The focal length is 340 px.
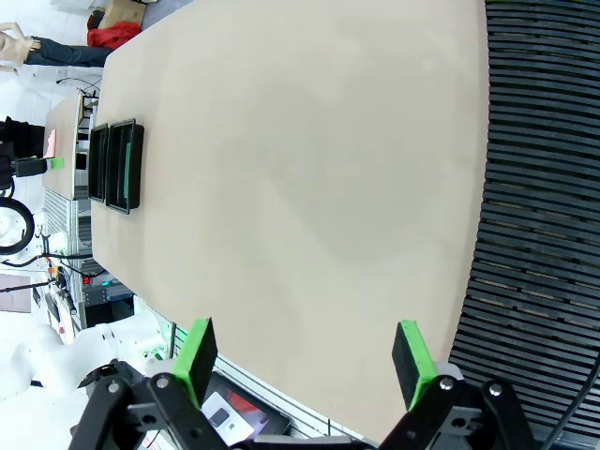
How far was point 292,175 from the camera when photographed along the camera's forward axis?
38.1cm

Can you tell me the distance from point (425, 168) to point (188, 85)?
410 mm

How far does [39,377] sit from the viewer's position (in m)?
0.573

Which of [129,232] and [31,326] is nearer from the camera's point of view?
[129,232]

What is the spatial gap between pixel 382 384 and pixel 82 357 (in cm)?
74.9

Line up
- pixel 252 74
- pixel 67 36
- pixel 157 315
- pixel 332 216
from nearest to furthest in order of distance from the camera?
1. pixel 332 216
2. pixel 252 74
3. pixel 157 315
4. pixel 67 36

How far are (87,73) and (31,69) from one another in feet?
2.070

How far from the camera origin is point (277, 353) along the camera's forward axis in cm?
42.1

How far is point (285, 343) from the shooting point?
0.411 metres

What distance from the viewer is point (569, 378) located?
191mm

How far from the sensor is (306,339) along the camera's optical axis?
38.9 cm

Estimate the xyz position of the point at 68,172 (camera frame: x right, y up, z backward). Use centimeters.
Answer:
(-125.4, 33.1, -149.3)

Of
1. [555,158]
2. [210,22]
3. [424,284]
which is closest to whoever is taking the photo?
[555,158]

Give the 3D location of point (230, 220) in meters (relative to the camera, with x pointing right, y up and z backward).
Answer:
(-0.096, 0.018, -0.454)

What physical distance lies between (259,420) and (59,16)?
375.2 cm

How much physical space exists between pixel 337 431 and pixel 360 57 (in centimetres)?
58.2

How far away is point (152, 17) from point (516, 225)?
10.080 feet

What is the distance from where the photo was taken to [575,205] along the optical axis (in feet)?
0.622

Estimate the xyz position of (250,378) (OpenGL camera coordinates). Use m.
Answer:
(-0.106, -0.309, -0.667)

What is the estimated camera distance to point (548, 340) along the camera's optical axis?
8.07 inches

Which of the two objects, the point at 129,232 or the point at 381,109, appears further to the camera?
the point at 129,232

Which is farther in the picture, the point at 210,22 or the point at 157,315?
the point at 157,315

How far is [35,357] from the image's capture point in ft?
1.922
